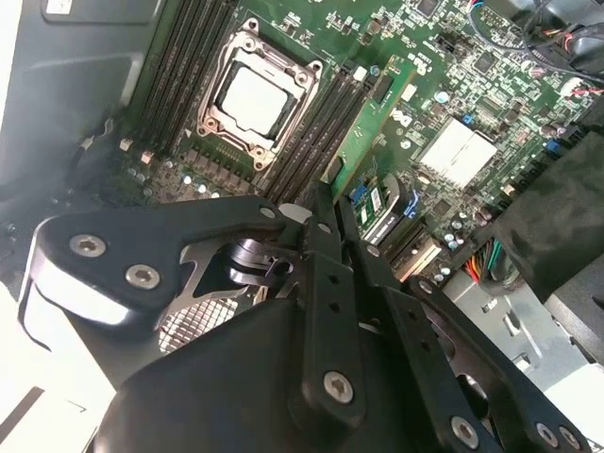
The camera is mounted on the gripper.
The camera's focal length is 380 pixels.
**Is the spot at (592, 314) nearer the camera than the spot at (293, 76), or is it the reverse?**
The spot at (592, 314).

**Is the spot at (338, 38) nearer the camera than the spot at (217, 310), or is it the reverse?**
The spot at (338, 38).

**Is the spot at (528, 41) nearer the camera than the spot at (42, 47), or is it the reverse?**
The spot at (42, 47).

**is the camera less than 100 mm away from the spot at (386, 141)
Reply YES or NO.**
NO.

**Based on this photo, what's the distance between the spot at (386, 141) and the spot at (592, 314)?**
About 180 mm.

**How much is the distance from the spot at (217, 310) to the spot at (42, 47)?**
About 231 mm.

